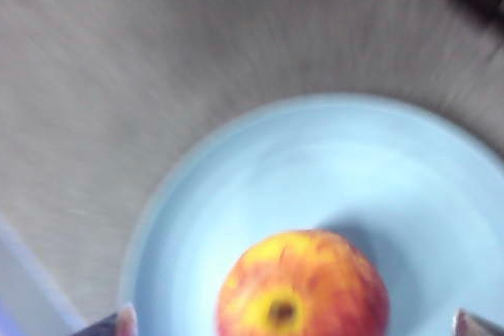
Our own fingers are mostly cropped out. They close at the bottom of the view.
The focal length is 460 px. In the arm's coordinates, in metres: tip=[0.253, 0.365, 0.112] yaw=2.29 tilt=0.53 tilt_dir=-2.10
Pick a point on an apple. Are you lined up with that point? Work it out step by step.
Apple: pixel (304, 305)
Going straight down, the gripper lands at: (313, 315)
Gap right in the picture ≈ -0.004 m
Gap up in the picture ≈ 0.003 m
Picture right, in the arm's axes = (cos(yaw), sin(yaw)) = (cos(2.29), sin(2.29)) = (-0.659, 0.752)
Picture up, in the arm's axes = (-sin(yaw), cos(yaw)) = (-0.752, -0.659)
Move = gap right * picture right + gap up * picture up = -0.004 * (-0.659, 0.752) + 0.003 * (-0.752, -0.659) = (0.000, -0.005) m
New position = tip + move = (0.253, 0.365) + (0.000, -0.005) = (0.253, 0.360) m
Length of the move = sqrt(0.000^2 + (-0.005)^2) = 0.005 m
Lined up (within 0.02 m)? 0.005 < 0.02, so yes
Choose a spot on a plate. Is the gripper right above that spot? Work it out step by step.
Plate: pixel (375, 171)
Going straight down, the gripper lands at: (313, 315)
Gap right in the picture ≈ 0.022 m
Gap up in the picture ≈ 0.067 m
Picture right, in the arm's axes = (cos(yaw), sin(yaw)) = (cos(2.29), sin(2.29)) = (-0.659, 0.752)
Picture up, in the arm's axes = (-sin(yaw), cos(yaw)) = (-0.752, -0.659)
Move = gap right * picture right + gap up * picture up = 0.022 * (-0.659, 0.752) + 0.067 * (-0.752, -0.659) = (-0.065, -0.028) m
New position = tip + move = (0.253, 0.365) + (-0.065, -0.028) = (0.188, 0.337) m
Length of the move = sqrt((-0.065)^2 + (-0.028)^2) = 0.071 m
Lined up (within 0.02 m)? 0.071 >= 0.02, so no
